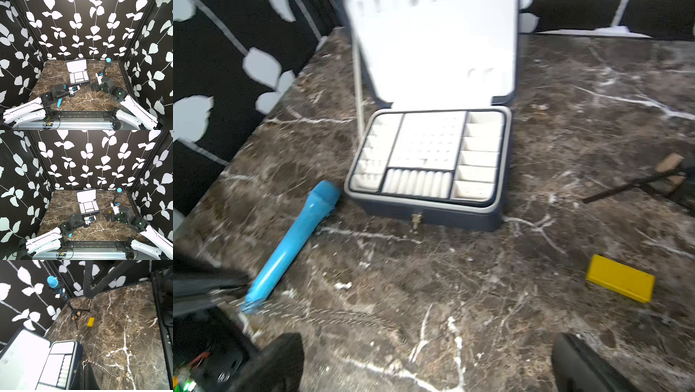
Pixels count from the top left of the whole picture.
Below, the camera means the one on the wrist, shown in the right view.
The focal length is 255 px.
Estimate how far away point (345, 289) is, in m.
0.402
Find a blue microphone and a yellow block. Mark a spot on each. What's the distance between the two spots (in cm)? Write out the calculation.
Blue microphone: pixel (294, 243), depth: about 43.5 cm
Yellow block: pixel (620, 277), depth: about 29.5 cm
Offset across the image: about 44.8 cm
Depth offset = 43.5 - 29.5 = 14.0 cm
Distance = sqrt(offset across the image^2 + depth offset^2) = sqrt(44.8^2 + 14.0^2) = 46.9 cm
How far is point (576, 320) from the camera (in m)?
0.301
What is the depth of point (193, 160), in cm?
60.4
